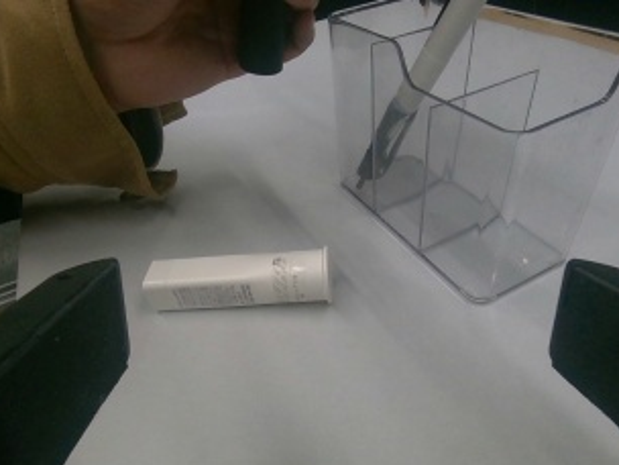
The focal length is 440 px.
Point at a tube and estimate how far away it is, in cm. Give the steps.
Pixel: (237, 280)
Endpoints: (143, 286), (328, 275)
Size in pixels = sqrt((328 - 143)**2 + (286 - 275)**2) = 185 px
Physical size ~ 8.7 cm
Depth = focal length * physical size / size in pixels = 440 * 8.7 / 185 = 20.7 cm
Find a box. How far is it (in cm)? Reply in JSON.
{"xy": [520, 153], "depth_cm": 14.9}
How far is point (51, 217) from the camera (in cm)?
29.8
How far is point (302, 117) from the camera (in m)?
0.366
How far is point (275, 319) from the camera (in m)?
0.208
